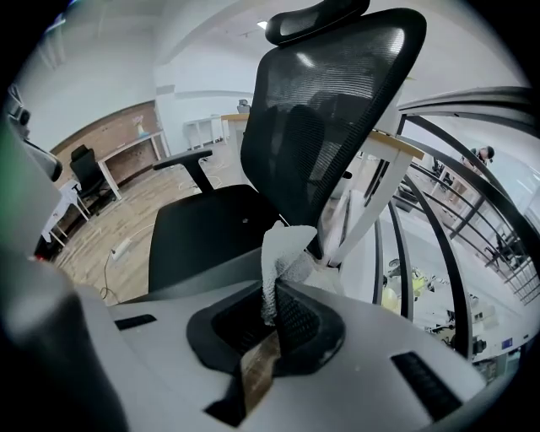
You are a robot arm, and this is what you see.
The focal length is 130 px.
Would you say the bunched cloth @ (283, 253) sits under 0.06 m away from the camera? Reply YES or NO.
NO
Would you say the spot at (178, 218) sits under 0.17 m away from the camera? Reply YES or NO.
NO
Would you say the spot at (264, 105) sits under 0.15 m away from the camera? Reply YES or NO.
NO
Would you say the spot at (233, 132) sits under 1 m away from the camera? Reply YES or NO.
YES
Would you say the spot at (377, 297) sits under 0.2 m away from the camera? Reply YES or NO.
NO
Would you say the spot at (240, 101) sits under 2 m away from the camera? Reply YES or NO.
NO
